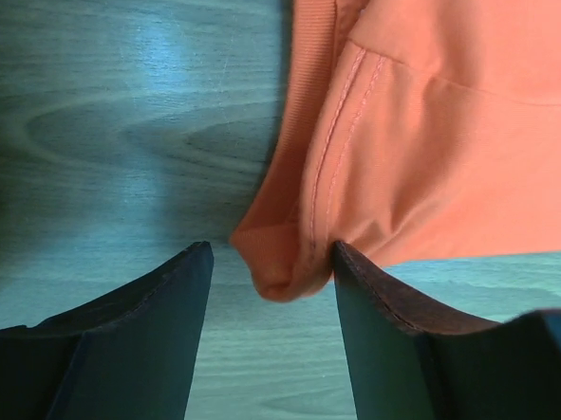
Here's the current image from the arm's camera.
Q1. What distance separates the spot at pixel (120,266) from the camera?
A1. 16.1 cm.

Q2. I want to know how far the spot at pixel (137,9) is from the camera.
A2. 12.5 cm.

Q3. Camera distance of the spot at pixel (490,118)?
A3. 15.1 cm.

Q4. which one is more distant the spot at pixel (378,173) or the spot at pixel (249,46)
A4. The spot at pixel (378,173).

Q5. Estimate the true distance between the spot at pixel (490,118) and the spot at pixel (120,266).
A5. 16.9 cm.

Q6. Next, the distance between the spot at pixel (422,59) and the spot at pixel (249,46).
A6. 6.6 cm.

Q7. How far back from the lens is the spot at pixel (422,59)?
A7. 14.1 cm.

